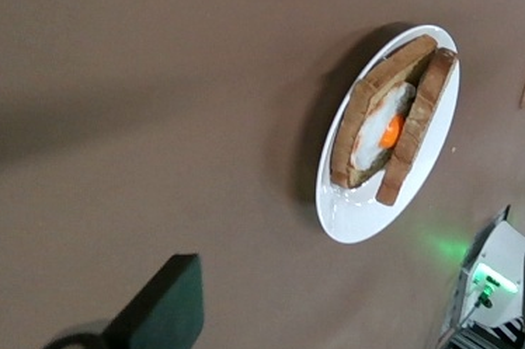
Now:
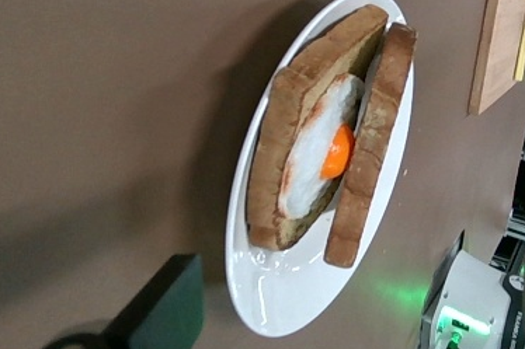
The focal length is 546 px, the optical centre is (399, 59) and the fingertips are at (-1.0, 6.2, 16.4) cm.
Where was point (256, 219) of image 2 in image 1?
[336, 167]
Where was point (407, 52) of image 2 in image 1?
[444, 72]
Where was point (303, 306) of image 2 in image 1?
[360, 228]
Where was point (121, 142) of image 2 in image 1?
[268, 112]
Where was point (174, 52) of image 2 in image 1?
[300, 64]
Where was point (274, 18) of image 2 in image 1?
[361, 41]
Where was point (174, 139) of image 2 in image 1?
[295, 113]
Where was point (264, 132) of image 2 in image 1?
[346, 115]
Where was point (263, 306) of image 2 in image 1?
[335, 221]
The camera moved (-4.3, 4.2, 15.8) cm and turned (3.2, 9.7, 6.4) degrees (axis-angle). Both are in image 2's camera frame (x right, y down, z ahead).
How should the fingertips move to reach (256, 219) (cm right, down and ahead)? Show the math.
Same point in image 1: (336, 167)
Lens distortion: small
Without the rotation = (336, 167) rotated by (-3.2, -9.7, -6.4) degrees = (253, 215)
Disparity in y = 215 - 219 = -4 px, too small to triangulate
Depth by eye ≈ 29.1 cm
Right of the camera = (x - centre x) · depth / focal length = (256 - 399) · 29.1 / 546 = -7.6 cm
Down from the camera = (y - centre y) · depth / focal length = (219 - 59) · 29.1 / 546 = 8.5 cm
Offset = (right, down, depth) - fingertips = (-7.6, 8.5, 29.1) - (-1.0, 6.2, 16.4) = (-6.6, 2.3, 12.7) cm
Is that point where the fingertips would close? no
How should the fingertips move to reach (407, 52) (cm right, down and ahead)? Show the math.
Same point in image 1: (444, 72)
Lens distortion: small
Without the rotation = (444, 72) rotated by (-3.2, -9.7, -6.4) degrees = (354, 103)
Disparity in x = 354 - 407 = -53 px
Pixels from centre = 354 - 399 = -45 px
Depth = (focal length · move right - pixels from centre · move ahead) / disparity = (546 · (-4.3) - (-45) · 15.8) / (-53) = (-2347.8 - (-711)) / (-53) = -1636.8 / (-53) = 30.9 cm
Right of the camera = (x - centre x) · depth / focal length = (407 - 399) · 30.9 / 546 = 0.5 cm
Down from the camera = (y - centre y) · depth / focal length = (52 - 59) · 30.9 / 546 = -0.4 cm
Offset = (right, down, depth) - fingertips = (0.5, -0.4, 30.9) - (-1.0, 6.2, 16.4) = (1.5, -6.6, 14.5) cm
Is that point where the fingertips would close? no
